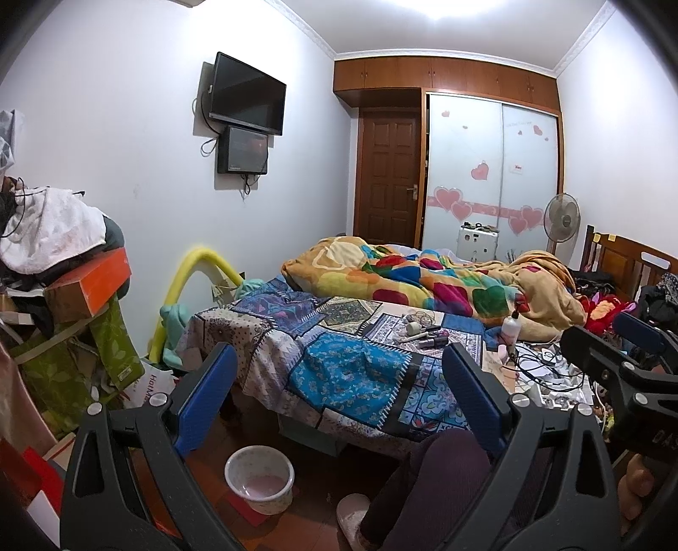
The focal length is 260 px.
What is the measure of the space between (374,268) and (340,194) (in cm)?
215.3

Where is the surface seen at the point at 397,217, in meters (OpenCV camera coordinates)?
(0.726, -0.712, 3.178)

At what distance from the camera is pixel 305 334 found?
2.276 ft

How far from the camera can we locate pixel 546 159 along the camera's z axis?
6.021 ft

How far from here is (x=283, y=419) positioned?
80.0 centimetres

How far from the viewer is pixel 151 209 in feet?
3.20

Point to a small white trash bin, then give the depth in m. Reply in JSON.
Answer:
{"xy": [259, 479], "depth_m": 0.595}

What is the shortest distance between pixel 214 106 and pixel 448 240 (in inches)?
91.10

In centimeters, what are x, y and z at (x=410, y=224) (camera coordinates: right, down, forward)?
(88.2, -62.0, 312.7)

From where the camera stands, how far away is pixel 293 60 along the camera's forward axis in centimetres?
166.6

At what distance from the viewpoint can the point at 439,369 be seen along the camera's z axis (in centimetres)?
55.3

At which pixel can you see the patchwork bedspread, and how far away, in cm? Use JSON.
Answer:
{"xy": [348, 373], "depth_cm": 59.8}

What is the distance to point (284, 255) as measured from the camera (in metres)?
2.19

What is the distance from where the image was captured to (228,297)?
1545mm

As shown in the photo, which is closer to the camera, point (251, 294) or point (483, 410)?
point (483, 410)

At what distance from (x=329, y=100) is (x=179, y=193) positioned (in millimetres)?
2077

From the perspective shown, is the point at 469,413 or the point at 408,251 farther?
the point at 408,251

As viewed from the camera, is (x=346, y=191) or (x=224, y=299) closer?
(x=224, y=299)

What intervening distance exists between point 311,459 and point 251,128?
5.766ft
